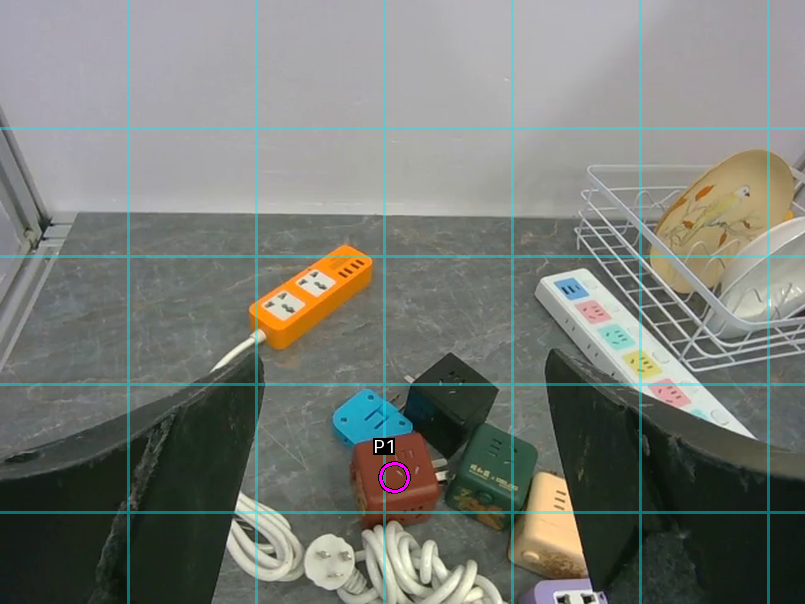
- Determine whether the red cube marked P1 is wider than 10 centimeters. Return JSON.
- {"estimate": false}
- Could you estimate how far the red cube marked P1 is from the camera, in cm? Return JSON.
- {"estimate_cm": 37.3}
